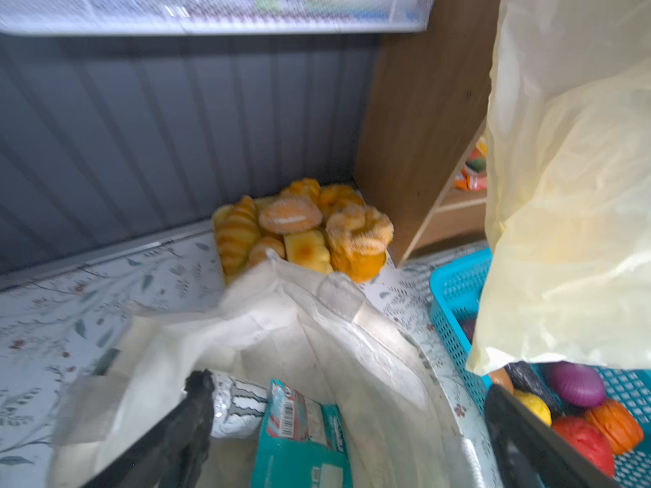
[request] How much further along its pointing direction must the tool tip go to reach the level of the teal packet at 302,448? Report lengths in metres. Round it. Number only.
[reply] 0.12
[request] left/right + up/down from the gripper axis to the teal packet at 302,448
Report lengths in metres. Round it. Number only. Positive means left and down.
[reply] [+0.05, +0.25]
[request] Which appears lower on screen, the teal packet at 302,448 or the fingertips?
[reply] the teal packet at 302,448
